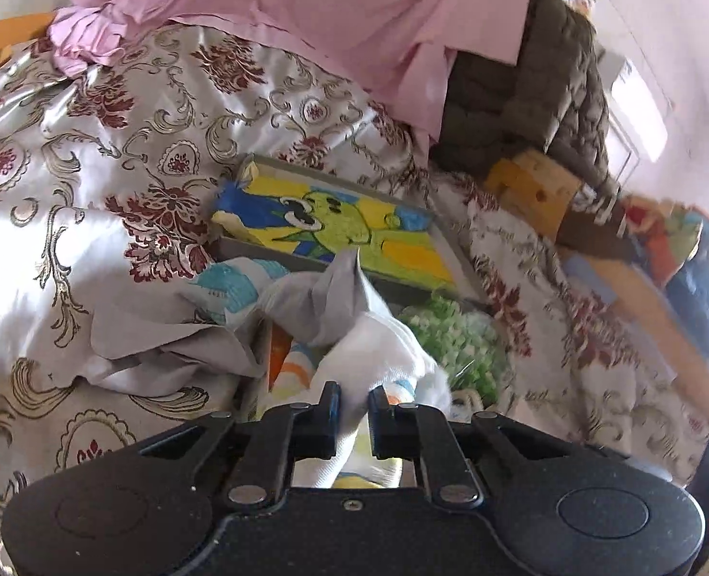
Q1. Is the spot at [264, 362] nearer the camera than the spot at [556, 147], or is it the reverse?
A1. The spot at [264, 362].

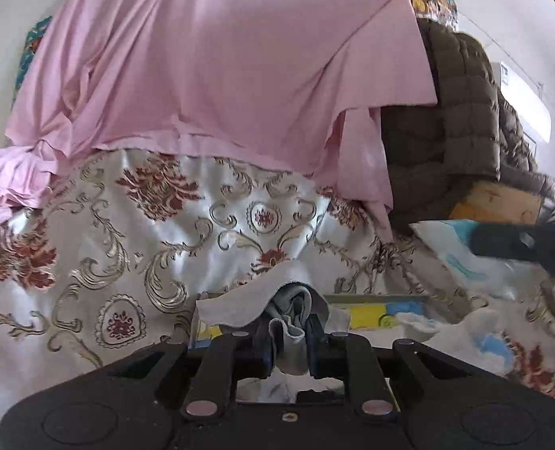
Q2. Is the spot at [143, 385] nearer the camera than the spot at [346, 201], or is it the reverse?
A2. The spot at [143, 385].

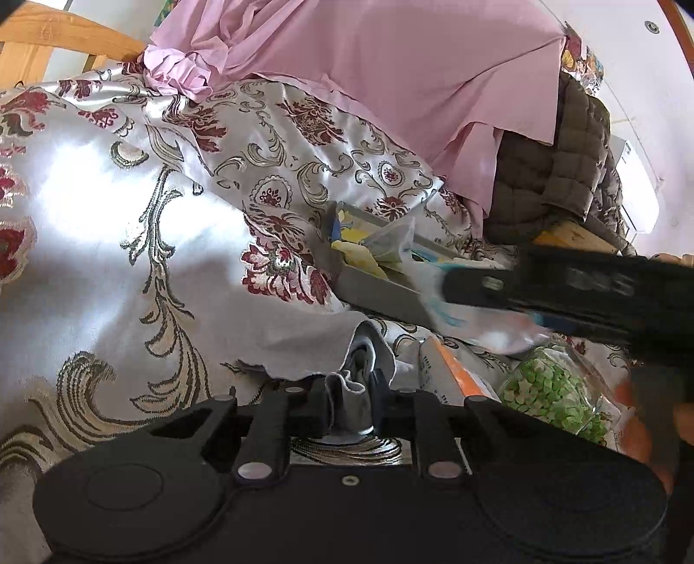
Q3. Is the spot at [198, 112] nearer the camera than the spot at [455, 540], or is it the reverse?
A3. The spot at [455, 540].

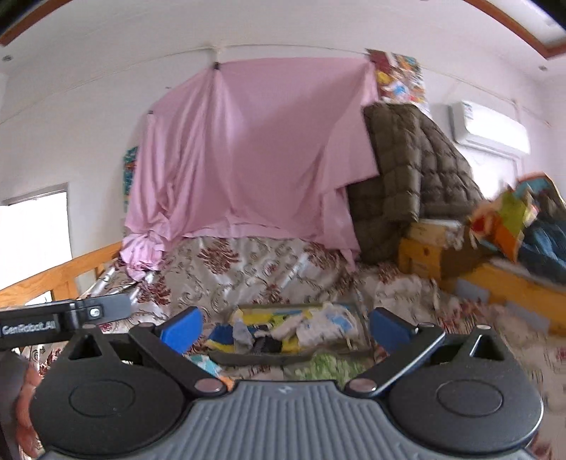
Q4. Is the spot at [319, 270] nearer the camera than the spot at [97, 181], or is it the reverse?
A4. The spot at [319, 270].

